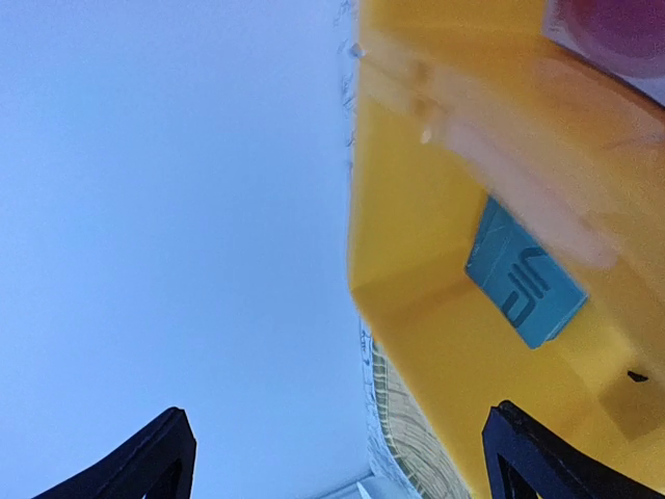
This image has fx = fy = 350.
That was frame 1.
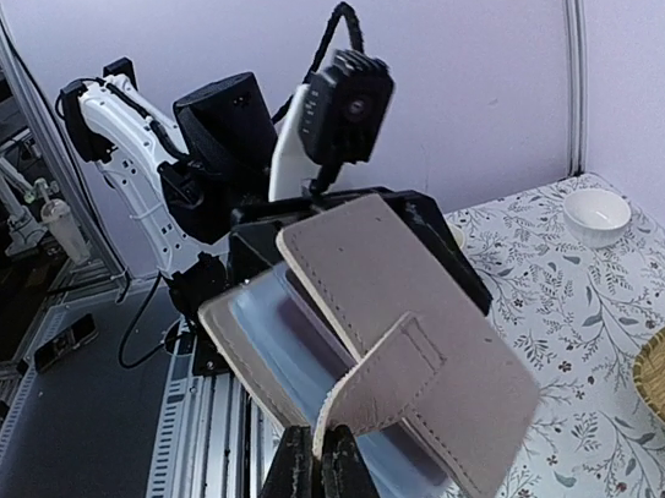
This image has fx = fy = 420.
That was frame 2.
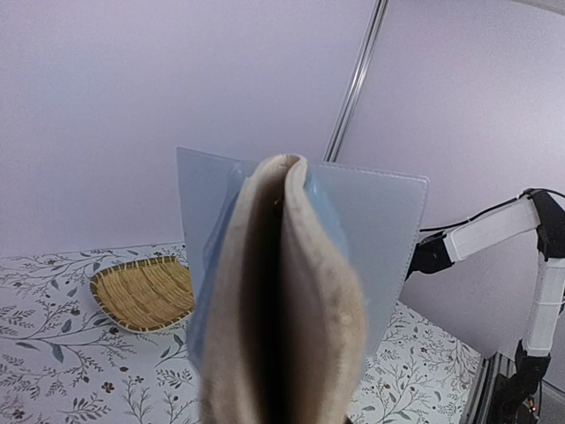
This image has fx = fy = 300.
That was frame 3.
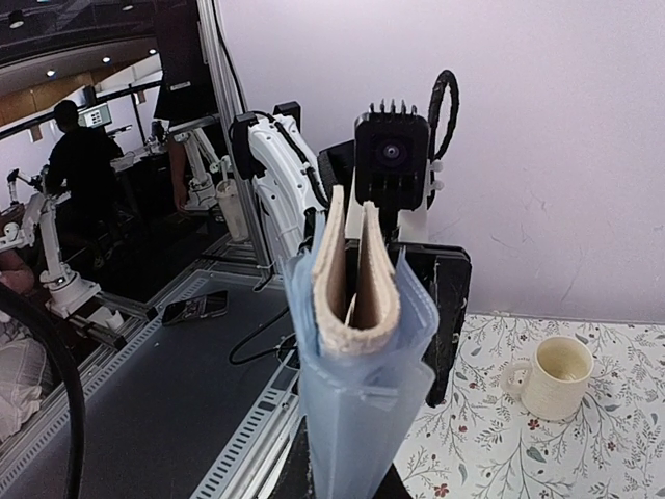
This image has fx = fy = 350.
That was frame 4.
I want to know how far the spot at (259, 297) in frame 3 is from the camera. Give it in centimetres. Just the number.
6.9
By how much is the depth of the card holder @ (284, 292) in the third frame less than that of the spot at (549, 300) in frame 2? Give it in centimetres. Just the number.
47.8
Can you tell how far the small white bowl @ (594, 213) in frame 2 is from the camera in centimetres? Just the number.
61.7
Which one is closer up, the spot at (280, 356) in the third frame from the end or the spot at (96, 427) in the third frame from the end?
spot at (280, 356) in the third frame from the end
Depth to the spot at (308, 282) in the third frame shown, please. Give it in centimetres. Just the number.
6.0
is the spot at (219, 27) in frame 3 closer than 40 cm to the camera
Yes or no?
No
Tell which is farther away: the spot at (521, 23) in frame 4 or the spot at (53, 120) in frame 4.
spot at (53, 120) in frame 4
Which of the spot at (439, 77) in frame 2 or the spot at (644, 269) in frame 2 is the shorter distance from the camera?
spot at (644, 269) in frame 2
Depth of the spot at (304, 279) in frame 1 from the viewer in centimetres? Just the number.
38.2
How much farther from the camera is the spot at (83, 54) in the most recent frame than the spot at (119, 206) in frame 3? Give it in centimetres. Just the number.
264.3
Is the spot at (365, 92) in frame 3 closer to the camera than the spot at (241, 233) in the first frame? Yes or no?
No
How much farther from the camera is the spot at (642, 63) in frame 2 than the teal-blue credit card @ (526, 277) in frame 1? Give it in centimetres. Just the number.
37.2
